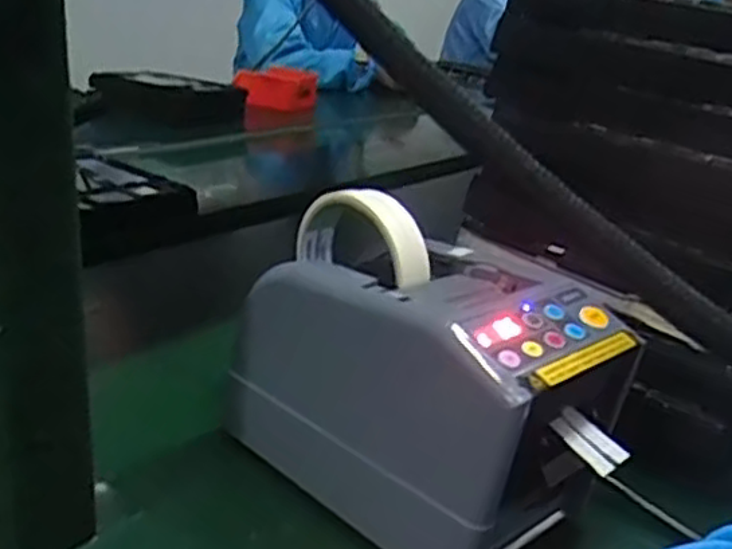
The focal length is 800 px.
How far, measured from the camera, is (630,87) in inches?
19.39

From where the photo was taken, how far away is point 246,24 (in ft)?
6.57

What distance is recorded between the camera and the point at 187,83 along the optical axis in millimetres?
1473

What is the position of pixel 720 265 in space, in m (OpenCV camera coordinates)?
(0.213, -0.006, 0.473)

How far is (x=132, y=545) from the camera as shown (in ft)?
1.27

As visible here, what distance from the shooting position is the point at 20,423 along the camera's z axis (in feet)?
1.09

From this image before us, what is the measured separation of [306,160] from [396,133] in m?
0.32

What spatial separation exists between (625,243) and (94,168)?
76.1 cm

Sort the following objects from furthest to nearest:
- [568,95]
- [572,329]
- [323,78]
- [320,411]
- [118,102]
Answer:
[323,78]
[118,102]
[568,95]
[320,411]
[572,329]

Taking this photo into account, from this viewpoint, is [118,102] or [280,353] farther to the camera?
[118,102]

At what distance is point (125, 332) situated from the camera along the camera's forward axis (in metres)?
0.77

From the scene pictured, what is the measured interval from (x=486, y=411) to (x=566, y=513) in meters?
0.14

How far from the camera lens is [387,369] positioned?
1.205 feet

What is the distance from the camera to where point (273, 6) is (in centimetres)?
196.4

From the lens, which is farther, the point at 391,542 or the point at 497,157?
the point at 497,157

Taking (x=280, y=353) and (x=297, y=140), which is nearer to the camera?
(x=280, y=353)

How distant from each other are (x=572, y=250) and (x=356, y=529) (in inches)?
9.35

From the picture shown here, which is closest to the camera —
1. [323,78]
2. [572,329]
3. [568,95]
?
[572,329]

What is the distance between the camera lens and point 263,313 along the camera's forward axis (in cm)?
43.5

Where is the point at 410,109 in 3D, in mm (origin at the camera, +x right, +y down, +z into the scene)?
(106, -392, 1909)

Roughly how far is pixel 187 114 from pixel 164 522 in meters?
1.22

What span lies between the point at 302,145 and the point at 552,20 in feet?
3.67

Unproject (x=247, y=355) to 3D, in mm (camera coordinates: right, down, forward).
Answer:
(-67, 46, 449)
